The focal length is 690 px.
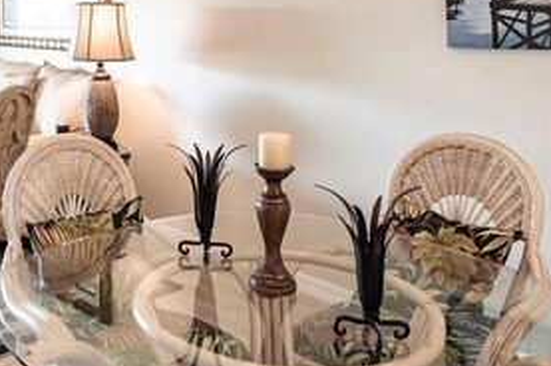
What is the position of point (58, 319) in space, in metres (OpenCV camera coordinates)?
(-0.54, 0.33, 1.74)

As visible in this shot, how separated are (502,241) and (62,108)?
3044mm

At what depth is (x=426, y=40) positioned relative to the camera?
9.27 ft

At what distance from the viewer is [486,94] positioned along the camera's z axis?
269 centimetres

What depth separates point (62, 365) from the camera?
4.92 ft

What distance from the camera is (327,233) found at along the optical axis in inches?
98.7

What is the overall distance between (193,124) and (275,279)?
87.0 inches

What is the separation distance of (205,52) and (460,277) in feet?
7.24

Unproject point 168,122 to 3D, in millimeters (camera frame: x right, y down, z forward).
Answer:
(-640, -364, 4053)

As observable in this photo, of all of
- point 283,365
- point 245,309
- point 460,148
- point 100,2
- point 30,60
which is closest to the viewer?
point 283,365

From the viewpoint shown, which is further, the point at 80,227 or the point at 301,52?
the point at 301,52

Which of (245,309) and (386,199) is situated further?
(386,199)

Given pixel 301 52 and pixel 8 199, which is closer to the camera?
pixel 8 199

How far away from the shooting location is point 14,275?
6.36 ft

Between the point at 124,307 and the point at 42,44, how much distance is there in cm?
367

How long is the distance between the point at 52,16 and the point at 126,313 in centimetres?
367

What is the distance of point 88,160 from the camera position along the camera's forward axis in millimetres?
2327

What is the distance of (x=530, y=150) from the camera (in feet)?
8.55

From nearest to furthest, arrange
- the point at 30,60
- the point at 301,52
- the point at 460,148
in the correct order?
the point at 460,148, the point at 301,52, the point at 30,60

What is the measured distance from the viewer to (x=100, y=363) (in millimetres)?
1560

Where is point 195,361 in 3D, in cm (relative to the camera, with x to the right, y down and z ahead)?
(-18, 40, 160)

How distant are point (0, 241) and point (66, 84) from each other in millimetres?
1097

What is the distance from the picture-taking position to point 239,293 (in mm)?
1950
